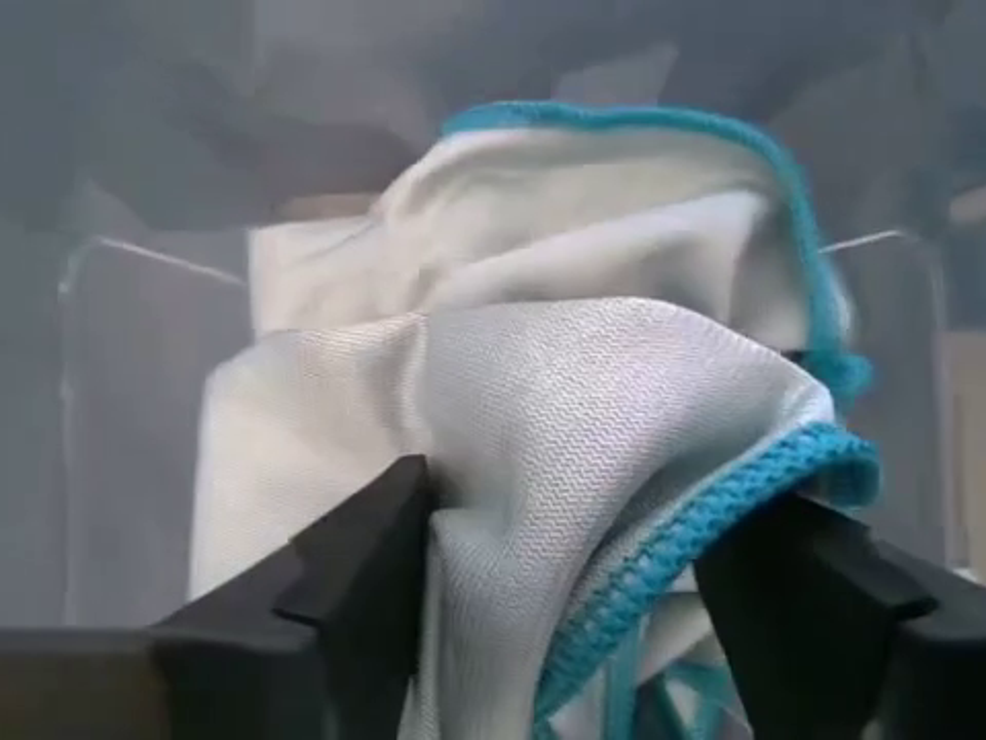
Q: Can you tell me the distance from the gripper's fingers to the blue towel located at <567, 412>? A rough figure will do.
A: roughly 0.03 meters
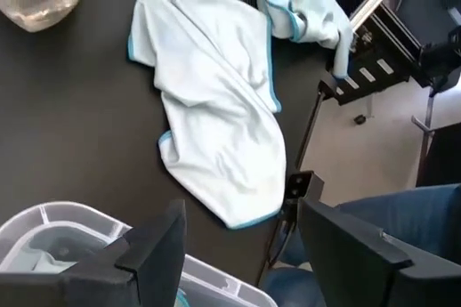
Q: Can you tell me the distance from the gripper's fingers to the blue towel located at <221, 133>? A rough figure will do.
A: roughly 0.25 meters
